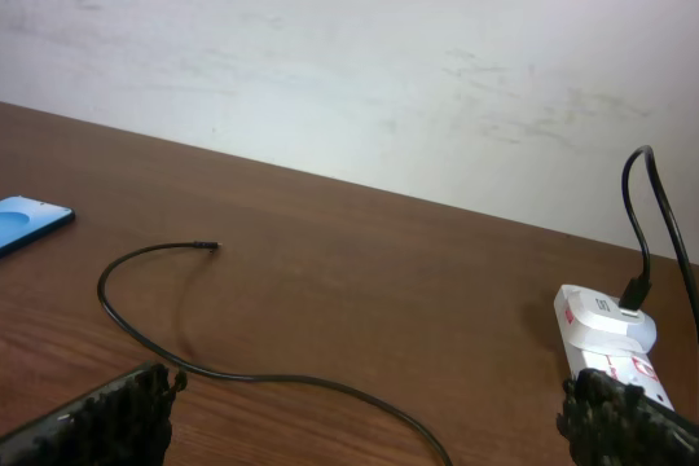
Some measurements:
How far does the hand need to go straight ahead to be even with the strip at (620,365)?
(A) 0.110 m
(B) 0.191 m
B

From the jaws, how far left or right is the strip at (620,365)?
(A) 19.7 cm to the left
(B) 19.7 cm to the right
B

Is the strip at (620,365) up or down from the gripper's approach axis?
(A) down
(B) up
A

